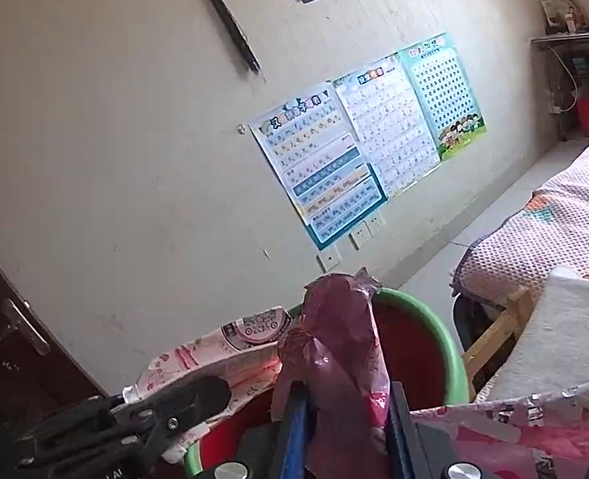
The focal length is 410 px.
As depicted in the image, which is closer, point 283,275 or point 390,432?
point 390,432

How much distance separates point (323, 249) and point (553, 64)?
2013mm

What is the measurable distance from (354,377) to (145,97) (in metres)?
1.342

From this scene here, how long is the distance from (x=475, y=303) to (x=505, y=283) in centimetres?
11.4

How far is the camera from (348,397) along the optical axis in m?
0.101

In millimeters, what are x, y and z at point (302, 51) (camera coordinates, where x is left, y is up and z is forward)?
(-14, 714, 1450)

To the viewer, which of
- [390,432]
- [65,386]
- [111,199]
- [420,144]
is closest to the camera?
[390,432]

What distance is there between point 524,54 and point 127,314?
2484 mm

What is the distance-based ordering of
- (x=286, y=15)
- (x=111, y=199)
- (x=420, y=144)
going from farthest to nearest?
(x=420, y=144)
(x=286, y=15)
(x=111, y=199)

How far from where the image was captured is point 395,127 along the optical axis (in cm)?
168.7

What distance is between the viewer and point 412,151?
1749 mm

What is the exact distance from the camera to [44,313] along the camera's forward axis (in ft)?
3.850

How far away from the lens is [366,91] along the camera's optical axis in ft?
5.245

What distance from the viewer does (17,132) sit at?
106.4cm

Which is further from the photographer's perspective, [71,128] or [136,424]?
[71,128]

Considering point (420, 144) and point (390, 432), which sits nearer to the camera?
point (390, 432)

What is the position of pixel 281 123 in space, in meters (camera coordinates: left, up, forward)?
(0.054, 0.423, 1.461)

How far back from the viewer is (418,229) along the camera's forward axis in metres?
1.826

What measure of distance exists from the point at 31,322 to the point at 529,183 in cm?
237.1

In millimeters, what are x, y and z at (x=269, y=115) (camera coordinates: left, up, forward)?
(95, 446, 1435)

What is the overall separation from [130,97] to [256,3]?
566 mm

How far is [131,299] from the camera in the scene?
1306 mm

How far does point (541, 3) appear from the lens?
2.073 m
